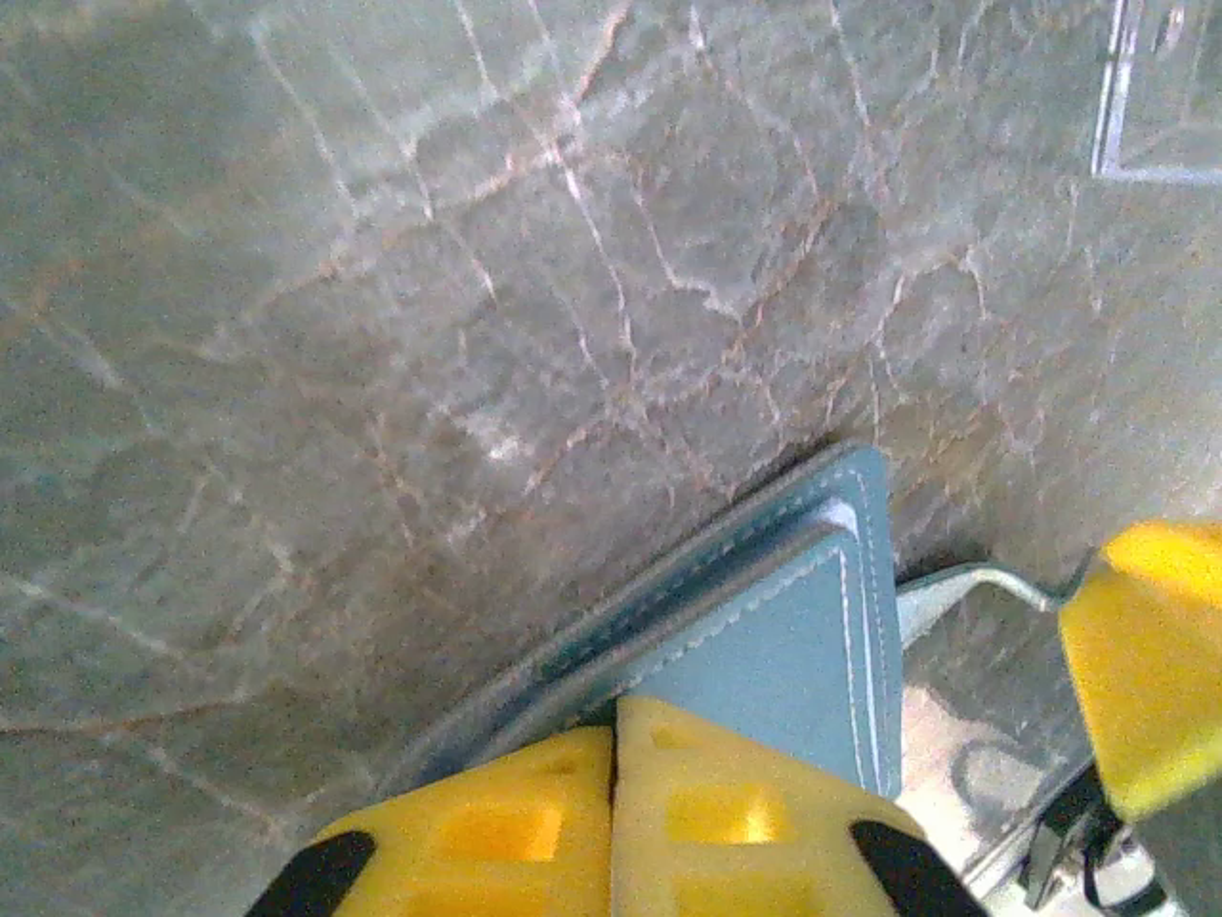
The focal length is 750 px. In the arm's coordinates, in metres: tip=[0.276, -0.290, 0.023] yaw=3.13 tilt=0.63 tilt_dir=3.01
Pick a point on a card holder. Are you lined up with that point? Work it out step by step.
Card holder: pixel (787, 652)
Spot straight below the gripper: (567, 688)
Gap right in the picture: about 0.031 m
Gap up in the picture: about -0.002 m
Picture right, in the arm's axes = (cos(yaw), sin(yaw)) = (cos(3.13), sin(3.13)) = (-1.000, 0.012)
Picture up, in the arm's axes = (-sin(yaw), cos(yaw)) = (-0.012, -1.000)
Move = gap right * picture right + gap up * picture up = 0.031 * (-1.000, 0.012) + (-0.002) * (-0.012, -1.000) = (-0.031, 0.002) m
Goal = tip + move = (0.276, -0.290) + (-0.031, 0.002) = (0.245, -0.288) m
Distance to move = sqrt((-0.031)^2 + 0.002^2) = 0.031 m
Lined up (within 0.02 m)? 0.031 >= 0.02, so no
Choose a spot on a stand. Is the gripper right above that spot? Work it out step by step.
Stand: pixel (1159, 98)
Spot straight below the gripper: (567, 688)
Gap right in the picture: about 0.117 m
Gap up in the picture: about 0.065 m
Picture right, in the arm's axes = (cos(yaw), sin(yaw)) = (cos(3.13), sin(3.13)) = (-1.000, 0.012)
Picture up, in the arm's axes = (-sin(yaw), cos(yaw)) = (-0.012, -1.000)
Move = gap right * picture right + gap up * picture up = 0.117 * (-1.000, 0.012) + 0.065 * (-0.012, -1.000) = (-0.118, -0.064) m
Goal = tip + move = (0.276, -0.290) + (-0.118, -0.064) = (0.158, -0.354) m
Distance to move = sqrt((-0.118)^2 + (-0.064)^2) = 0.134 m
Lined up (within 0.02 m)? 0.134 >= 0.02, so no
